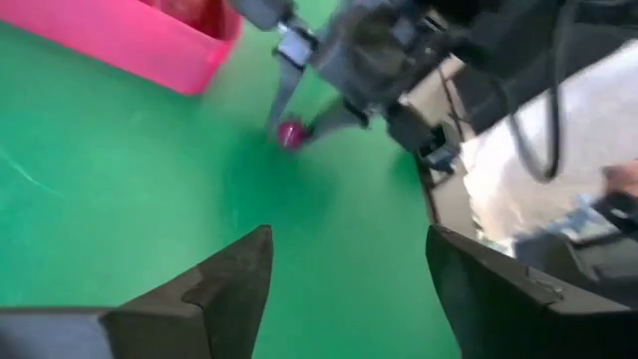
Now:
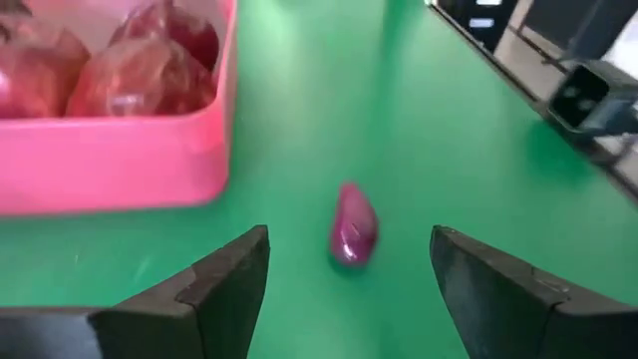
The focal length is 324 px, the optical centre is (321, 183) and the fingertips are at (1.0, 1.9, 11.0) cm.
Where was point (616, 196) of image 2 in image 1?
[423, 210]
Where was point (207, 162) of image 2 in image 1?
[206, 71]
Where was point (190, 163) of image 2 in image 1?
[199, 67]
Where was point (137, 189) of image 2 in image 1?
[149, 65]
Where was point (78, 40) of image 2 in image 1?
out of view
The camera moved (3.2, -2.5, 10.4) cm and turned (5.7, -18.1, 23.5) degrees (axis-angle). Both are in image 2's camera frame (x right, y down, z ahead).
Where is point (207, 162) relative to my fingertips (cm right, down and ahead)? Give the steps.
Match in image 1: (206, 71)
Lens distortion: small
Corrected for the turn = (206, 71) rotated by (-5.7, 18.1, -23.5) degrees = (287, 142)
Shift in x = 287 − 207 = 80 px
Pixels from centre = 287 − 321 = -34 px
Depth = (focal length × move right − pixels from centre × move ahead) / shift = (324 × 3.2 − (-34) × 10.4) / 80 = (1036.8 − (-353.6)) / 80 = 1390.4 / 80 = 17.4 cm
Right of the camera = (x − centre x) × depth / focal length = (207 − 321) × 17.4 / 324 = -6.1 cm
Down from the camera = (y − centre y) × depth / focal length = (162 − 183) × 17.4 / 324 = -1.1 cm
From the fingertips = (right, down, depth) − fingertips = (-6.1, -1.1, 17.4) − (1.0, 1.9, 11.0) = (-7.1, -3.0, 6.4) cm
If I closed now, would that point be between the fingertips? no
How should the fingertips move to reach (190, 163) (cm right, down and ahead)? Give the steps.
Match in image 1: (199, 67)
Lens distortion: small
Corrected for the turn = (199, 67) rotated by (-5.7, 18.1, -23.5) degrees = (280, 141)
Shift in x = 280 − 190 = 90 px
Pixels from centre = 280 − 321 = -41 px
Depth = (focal length × move right − pixels from centre × move ahead) / shift = (324 × 3.2 − (-41) × 10.4) / 90 = (1036.8 − (-426.4)) / 90 = 1463.2 / 90 = 16.3 cm
Right of the camera = (x − centre x) × depth / focal length = (190 − 321) × 16.3 / 324 = -6.6 cm
Down from the camera = (y − centre y) × depth / focal length = (163 − 183) × 16.3 / 324 = -1.0 cm
From the fingertips = (right, down, depth) − fingertips = (-6.6, -1.0, 16.3) − (1.0, 1.9, 11.0) = (-7.6, -2.9, 5.3) cm
If I closed now, would that point be between the fingertips? no
